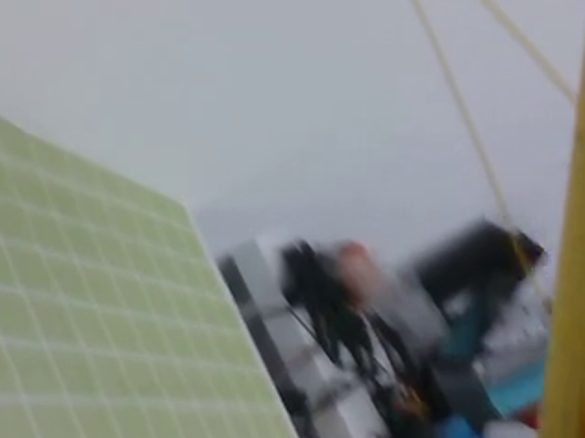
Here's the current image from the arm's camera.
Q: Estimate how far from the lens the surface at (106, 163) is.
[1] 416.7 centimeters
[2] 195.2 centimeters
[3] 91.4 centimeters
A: 3
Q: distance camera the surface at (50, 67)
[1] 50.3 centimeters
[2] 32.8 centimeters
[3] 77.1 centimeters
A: 3
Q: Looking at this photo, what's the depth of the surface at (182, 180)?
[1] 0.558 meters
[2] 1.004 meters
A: 2
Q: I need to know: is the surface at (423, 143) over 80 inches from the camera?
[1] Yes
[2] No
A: 2
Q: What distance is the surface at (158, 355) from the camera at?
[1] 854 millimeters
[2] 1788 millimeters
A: 1
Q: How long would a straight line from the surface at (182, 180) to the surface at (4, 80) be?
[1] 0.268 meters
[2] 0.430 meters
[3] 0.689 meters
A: 1
